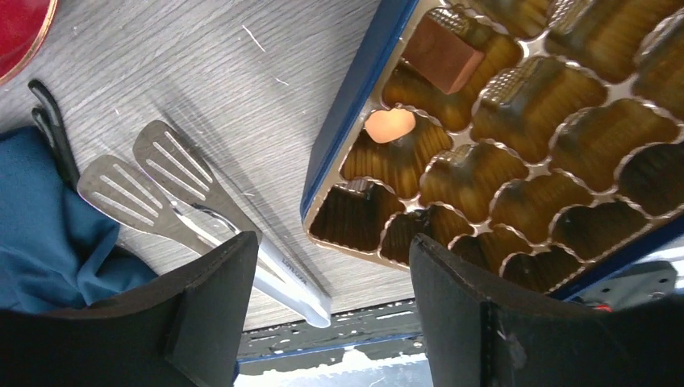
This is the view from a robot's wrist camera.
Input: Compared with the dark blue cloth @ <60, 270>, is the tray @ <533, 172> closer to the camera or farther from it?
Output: closer
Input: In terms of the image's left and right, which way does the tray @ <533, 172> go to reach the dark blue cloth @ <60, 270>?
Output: left
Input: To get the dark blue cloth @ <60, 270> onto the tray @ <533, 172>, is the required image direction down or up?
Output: up
